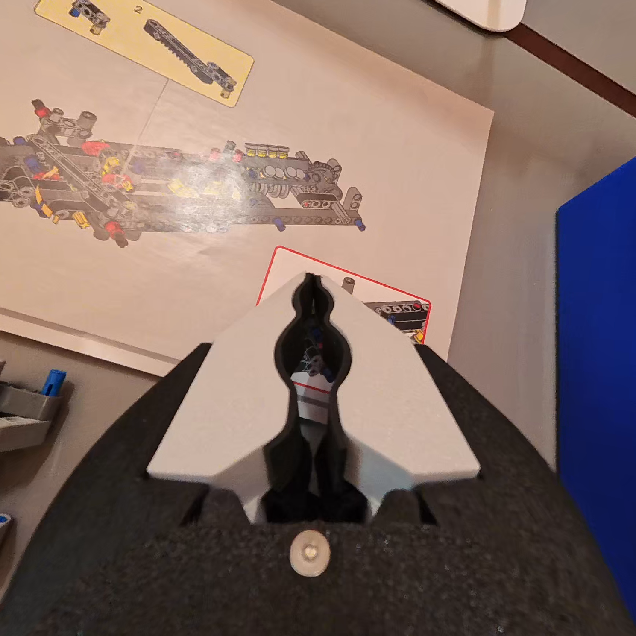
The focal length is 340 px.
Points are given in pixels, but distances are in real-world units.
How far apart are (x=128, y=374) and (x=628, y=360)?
0.20 m

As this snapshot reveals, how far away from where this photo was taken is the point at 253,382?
0.08 metres

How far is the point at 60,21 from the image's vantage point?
0.472ft

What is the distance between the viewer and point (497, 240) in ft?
0.62

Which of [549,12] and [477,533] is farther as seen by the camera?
[549,12]

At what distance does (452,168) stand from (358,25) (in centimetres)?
9.7

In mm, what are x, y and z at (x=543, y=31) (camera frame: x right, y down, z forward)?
(151, -193, 232)

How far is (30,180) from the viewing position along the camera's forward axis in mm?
130

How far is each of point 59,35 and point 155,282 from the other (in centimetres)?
11.3

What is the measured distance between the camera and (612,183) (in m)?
0.17

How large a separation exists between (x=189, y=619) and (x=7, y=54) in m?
0.20

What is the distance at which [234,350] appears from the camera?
9.4cm

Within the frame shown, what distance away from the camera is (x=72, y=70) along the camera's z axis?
5.59 inches

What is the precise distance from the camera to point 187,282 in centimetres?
14.0

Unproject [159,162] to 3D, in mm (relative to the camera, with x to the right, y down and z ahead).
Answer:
(-68, -66, 145)

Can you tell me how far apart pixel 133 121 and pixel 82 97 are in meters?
0.02

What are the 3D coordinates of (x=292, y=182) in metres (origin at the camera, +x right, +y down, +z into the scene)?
(-0.012, -0.063, 0.160)

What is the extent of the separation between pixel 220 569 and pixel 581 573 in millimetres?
53

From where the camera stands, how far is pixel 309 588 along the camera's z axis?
4.6 cm
